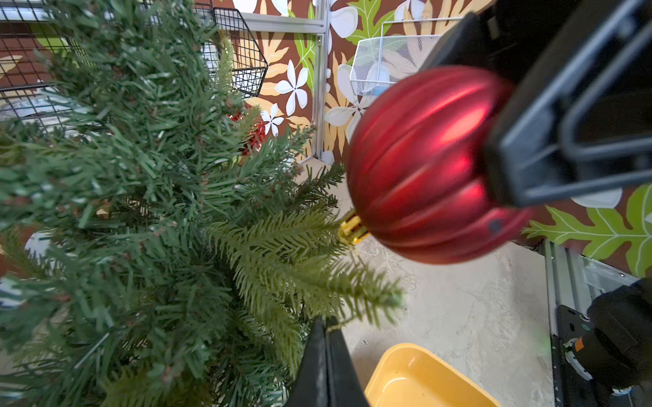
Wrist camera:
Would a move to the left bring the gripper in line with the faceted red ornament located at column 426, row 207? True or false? False
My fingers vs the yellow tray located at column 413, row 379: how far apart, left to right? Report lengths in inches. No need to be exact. Right 5 in
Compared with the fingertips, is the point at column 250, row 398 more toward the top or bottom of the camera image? Bottom
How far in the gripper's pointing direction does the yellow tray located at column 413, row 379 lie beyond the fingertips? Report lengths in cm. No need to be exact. Approximately 12 cm
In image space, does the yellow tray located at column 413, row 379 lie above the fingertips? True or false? False
